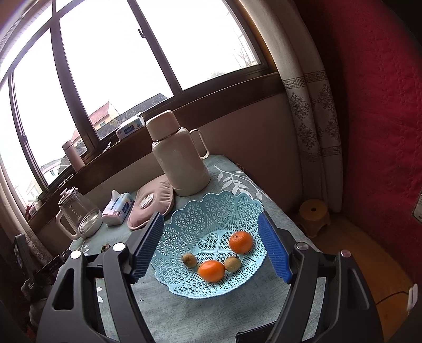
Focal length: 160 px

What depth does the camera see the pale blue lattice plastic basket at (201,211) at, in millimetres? It's 343 millimeters away.
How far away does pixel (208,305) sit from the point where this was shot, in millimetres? Depth: 187 millimeters.
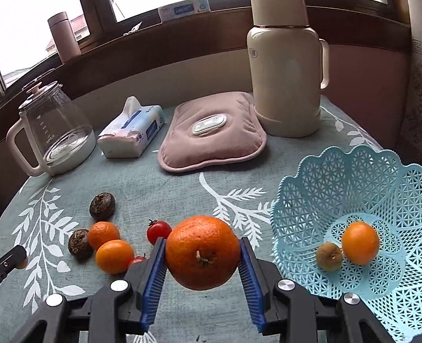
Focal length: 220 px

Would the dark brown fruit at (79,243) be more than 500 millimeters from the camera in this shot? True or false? false
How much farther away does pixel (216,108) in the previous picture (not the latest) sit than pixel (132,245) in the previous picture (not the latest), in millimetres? Close to 603 millimeters.
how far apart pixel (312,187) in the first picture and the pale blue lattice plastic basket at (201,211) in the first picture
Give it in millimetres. About 846 millimeters apart.
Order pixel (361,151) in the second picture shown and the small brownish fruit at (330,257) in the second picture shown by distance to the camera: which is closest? Pretty sure it's the small brownish fruit at (330,257) in the second picture shown.
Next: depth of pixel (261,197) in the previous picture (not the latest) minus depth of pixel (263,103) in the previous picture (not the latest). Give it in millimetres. Roughly -372 millimeters.
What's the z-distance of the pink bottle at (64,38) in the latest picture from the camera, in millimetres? Roughly 439 millimeters.
